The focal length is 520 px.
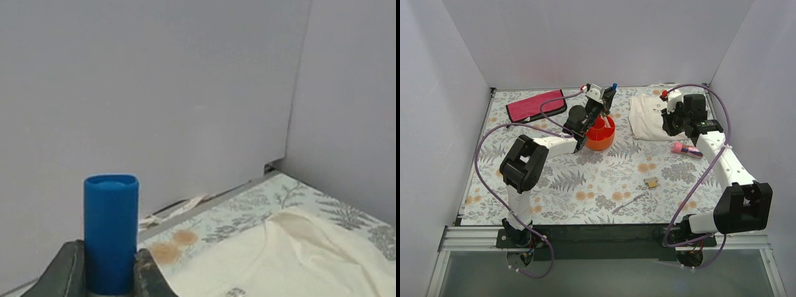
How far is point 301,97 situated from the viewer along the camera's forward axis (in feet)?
2.461

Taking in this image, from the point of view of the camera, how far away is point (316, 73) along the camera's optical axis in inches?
28.58

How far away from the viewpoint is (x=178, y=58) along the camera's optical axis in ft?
1.866

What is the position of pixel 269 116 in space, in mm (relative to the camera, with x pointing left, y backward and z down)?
(-94, -737, -42)

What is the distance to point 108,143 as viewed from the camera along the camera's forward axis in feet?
1.767

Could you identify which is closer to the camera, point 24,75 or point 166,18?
point 24,75

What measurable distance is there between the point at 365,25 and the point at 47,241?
45.1cm

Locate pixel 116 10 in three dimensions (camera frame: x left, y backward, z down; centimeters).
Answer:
(7.6, -48.5, -12.7)

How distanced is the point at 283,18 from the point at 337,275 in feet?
1.062

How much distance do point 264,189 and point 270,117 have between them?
0.104 meters

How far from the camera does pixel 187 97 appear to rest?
0.603m

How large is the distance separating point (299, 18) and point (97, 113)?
31.8 centimetres

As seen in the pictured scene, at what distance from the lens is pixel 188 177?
66.2cm

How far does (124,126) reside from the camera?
1.793 feet

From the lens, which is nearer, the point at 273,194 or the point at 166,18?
the point at 166,18

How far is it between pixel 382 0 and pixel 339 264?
311mm

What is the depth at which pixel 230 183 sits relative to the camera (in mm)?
735

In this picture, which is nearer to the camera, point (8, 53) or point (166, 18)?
point (8, 53)

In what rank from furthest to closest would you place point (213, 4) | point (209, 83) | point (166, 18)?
point (209, 83)
point (213, 4)
point (166, 18)

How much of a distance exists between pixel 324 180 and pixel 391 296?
0.914ft

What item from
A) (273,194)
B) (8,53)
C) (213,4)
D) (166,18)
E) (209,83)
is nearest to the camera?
(8,53)

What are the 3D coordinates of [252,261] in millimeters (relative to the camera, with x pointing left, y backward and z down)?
(-54, -536, 117)

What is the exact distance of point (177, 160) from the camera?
631 mm
